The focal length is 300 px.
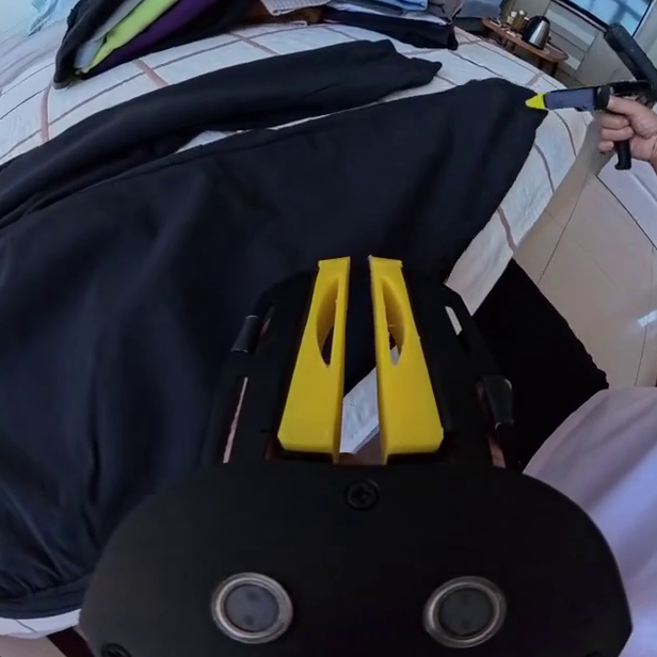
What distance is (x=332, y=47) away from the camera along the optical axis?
1.142 feet

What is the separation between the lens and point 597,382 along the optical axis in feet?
1.12

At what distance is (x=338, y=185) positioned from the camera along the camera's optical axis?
25.8 cm

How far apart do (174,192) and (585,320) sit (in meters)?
1.57

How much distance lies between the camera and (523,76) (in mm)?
467

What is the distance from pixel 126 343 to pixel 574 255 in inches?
69.38

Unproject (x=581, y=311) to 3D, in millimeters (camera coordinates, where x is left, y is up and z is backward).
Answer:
(-1172, 16, -1090)

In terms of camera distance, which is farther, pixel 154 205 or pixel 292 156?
pixel 292 156

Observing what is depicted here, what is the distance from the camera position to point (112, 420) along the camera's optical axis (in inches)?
6.59

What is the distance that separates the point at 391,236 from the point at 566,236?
1597 millimetres

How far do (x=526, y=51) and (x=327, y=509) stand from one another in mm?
3194

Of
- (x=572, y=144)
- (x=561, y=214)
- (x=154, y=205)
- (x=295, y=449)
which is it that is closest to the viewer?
(x=295, y=449)

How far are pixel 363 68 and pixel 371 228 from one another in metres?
0.34

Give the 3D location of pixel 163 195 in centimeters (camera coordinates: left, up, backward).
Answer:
(14.7, 10.9, -22.2)

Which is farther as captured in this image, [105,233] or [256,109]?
[256,109]

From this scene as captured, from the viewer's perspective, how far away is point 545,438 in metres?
0.32

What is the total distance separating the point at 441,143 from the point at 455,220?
109 millimetres

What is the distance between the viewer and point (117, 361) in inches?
6.98

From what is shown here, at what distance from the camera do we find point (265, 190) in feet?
0.80

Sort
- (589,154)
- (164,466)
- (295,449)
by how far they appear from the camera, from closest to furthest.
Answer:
(295,449), (164,466), (589,154)

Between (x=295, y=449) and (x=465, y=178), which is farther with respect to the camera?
(x=465, y=178)

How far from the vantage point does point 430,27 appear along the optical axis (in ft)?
1.38

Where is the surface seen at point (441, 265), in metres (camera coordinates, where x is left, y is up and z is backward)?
(-0.108, 0.058, -0.269)
